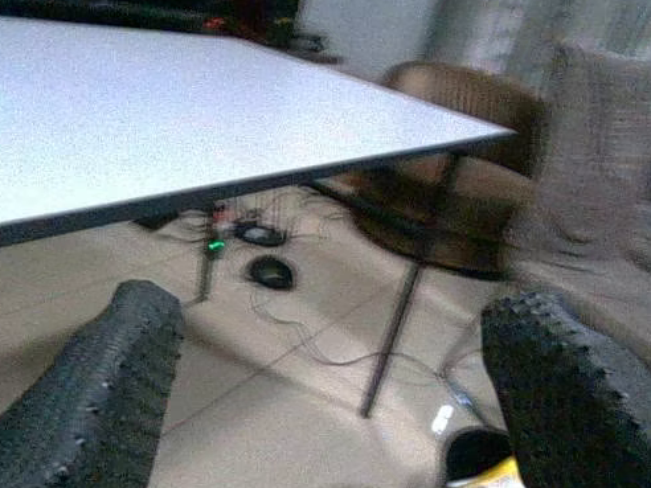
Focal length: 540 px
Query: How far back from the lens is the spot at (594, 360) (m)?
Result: 0.074 metres
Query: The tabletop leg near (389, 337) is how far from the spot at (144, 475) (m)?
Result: 1.070 metres
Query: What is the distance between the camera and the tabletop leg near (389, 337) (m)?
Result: 1.126 metres
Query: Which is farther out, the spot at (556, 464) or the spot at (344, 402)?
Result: the spot at (344, 402)
